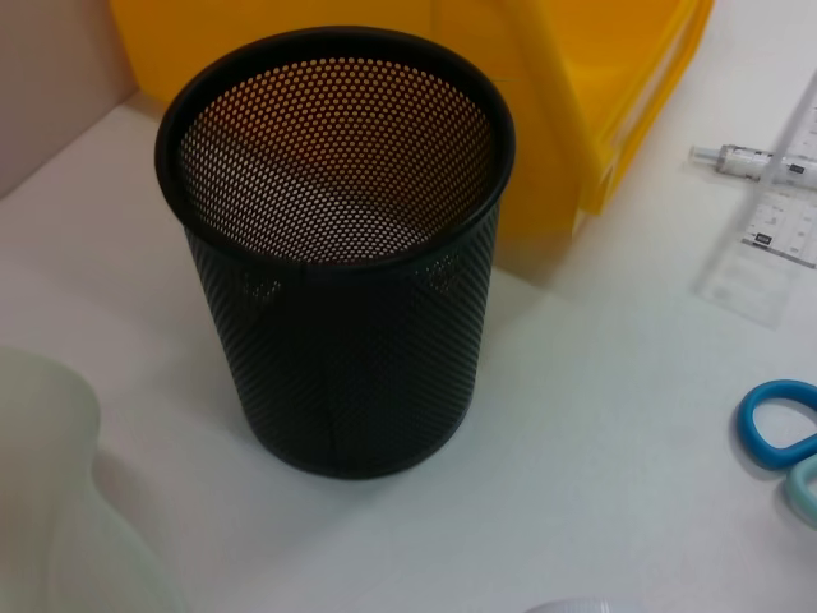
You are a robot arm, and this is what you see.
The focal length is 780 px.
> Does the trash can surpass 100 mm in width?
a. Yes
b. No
b
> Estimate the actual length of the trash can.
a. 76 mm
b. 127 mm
b
